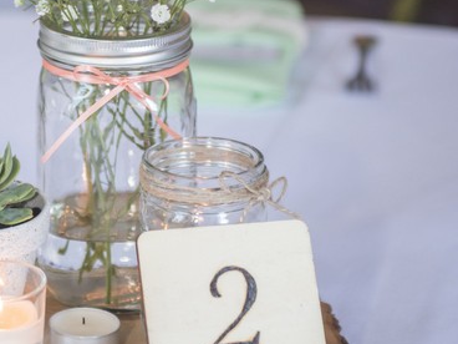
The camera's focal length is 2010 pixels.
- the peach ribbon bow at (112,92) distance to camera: 1159 mm
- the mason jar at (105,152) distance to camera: 1203 mm
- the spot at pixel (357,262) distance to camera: 1314 mm
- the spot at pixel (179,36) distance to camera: 1166 mm
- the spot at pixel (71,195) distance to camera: 1213 mm
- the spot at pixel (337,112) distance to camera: 1557 mm
